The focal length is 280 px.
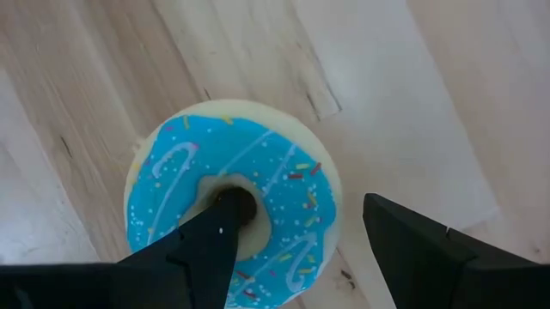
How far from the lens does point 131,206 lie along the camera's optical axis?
9.8 cm

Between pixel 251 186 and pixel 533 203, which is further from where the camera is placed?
pixel 533 203

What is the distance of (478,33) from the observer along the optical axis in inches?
4.57

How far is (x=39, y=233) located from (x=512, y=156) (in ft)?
0.706

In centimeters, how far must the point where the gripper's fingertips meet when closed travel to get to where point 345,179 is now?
2.5

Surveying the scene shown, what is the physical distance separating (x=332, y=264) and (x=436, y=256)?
0.214ft

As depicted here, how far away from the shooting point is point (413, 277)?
0.246 feet

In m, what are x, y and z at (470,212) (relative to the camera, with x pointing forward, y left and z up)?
(0.121, -0.084, -0.024)

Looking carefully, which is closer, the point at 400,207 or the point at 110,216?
the point at 400,207

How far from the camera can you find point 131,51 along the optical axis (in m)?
0.123

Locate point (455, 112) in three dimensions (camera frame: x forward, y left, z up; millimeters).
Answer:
(118, -76, 19)

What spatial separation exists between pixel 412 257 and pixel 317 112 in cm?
6.8

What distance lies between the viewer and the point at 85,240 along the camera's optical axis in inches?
5.09

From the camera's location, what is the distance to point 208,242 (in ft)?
0.234

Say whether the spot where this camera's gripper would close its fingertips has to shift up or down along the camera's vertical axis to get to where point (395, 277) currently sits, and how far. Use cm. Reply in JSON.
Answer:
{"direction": "down", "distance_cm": 1.8}

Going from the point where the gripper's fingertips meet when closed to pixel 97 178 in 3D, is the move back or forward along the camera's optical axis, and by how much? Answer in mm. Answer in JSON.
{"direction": "forward", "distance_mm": 18}

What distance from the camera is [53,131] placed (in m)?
0.127

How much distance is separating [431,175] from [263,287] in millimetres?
84

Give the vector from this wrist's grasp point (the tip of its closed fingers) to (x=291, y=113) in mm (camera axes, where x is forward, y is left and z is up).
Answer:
(12, 4, 38)

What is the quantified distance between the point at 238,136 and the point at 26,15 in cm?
11.8

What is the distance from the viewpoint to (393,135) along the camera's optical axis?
0.120 m

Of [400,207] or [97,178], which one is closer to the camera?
[400,207]

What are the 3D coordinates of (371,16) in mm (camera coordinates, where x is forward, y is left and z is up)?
(118, -40, 60)

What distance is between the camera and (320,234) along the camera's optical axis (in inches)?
3.73

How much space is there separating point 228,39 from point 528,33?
4.94 inches
